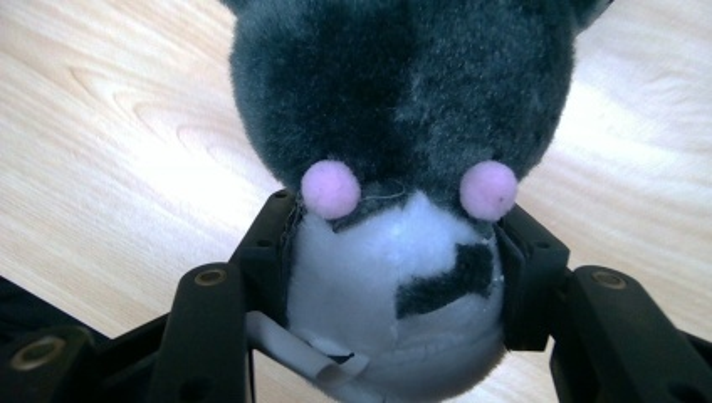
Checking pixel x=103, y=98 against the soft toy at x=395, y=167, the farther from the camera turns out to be pixel x=103, y=98.
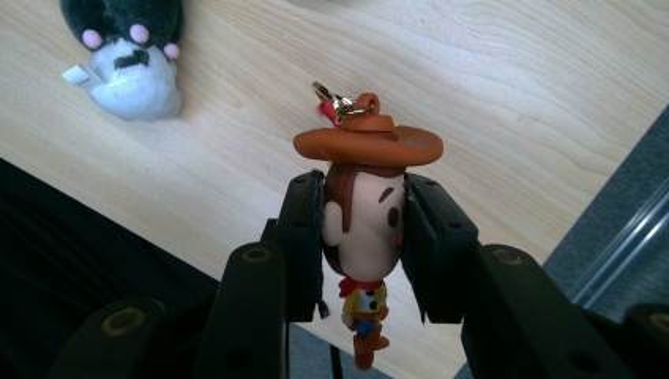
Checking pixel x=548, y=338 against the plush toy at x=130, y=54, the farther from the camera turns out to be the plush toy at x=130, y=54.
